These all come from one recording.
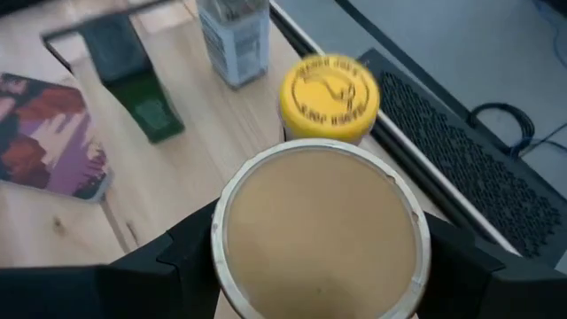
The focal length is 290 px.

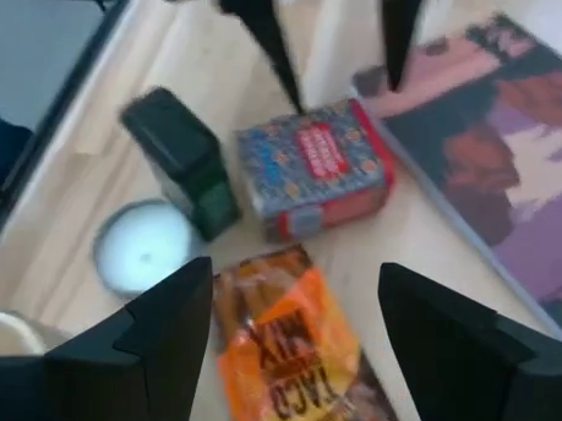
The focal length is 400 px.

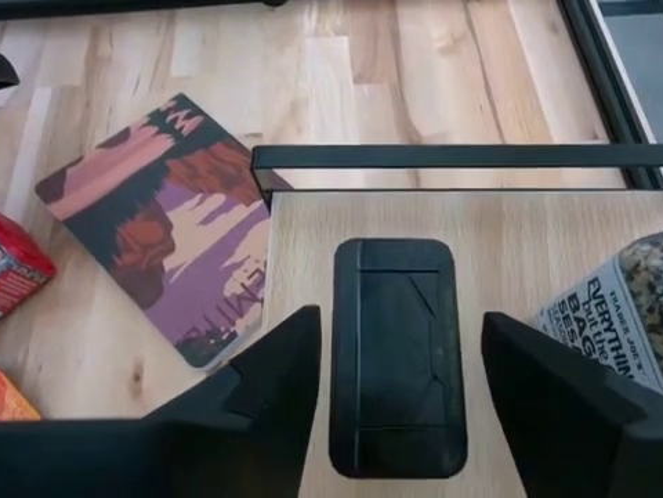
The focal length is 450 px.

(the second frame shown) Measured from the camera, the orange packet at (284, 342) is 21.0 cm away.
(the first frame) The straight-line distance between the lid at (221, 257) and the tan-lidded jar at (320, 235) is 2.7 cm.
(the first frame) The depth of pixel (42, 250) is 33.5 cm.
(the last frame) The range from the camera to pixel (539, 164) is 17.5 cm.
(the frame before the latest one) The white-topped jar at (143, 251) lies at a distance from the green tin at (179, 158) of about 6.6 cm.
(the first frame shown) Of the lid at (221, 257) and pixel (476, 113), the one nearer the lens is the lid at (221, 257).
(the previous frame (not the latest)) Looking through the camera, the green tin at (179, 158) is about 18.9 cm away.
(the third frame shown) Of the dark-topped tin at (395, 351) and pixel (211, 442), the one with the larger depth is the dark-topped tin at (395, 351).
